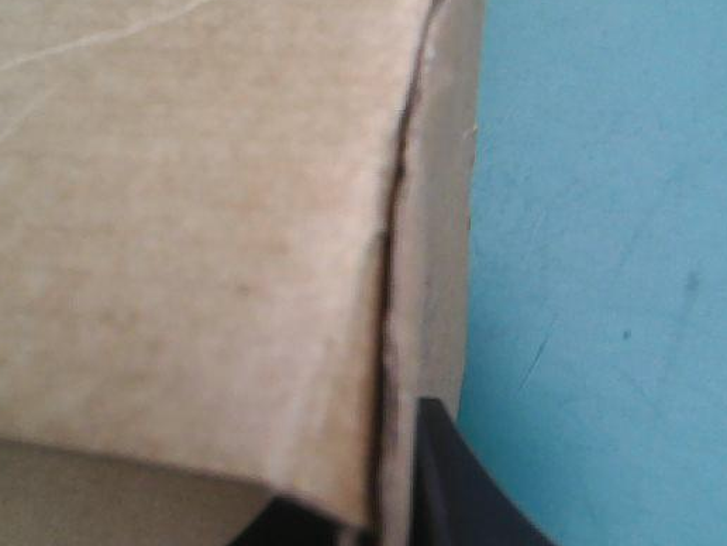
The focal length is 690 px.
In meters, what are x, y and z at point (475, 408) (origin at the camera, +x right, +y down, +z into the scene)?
(0.051, 0.062, 0.316)

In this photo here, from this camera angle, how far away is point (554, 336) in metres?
0.316

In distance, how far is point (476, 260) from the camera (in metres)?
0.328

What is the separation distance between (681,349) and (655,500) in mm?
65

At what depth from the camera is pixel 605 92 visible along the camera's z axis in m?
0.333

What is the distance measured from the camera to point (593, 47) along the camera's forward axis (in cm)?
33.8

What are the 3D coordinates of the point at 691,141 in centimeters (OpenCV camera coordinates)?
(15.2, -6.1, 32.1)

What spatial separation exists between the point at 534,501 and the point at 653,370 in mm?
78

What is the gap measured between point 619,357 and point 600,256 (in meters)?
0.047

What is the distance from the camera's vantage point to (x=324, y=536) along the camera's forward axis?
7.9 cm

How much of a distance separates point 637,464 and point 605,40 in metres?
0.200

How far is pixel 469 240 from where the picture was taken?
0.330 metres

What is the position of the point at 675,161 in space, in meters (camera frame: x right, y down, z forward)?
(0.145, -0.052, 0.321)

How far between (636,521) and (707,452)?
0.139ft

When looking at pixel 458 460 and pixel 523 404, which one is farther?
pixel 523 404

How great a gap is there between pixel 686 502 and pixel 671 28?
219 millimetres

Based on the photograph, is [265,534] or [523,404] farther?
[523,404]

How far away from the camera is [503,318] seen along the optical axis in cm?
32.1

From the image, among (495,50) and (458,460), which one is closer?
(458,460)

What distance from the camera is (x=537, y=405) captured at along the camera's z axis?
1.022 ft

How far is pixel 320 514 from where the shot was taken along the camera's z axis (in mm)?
85
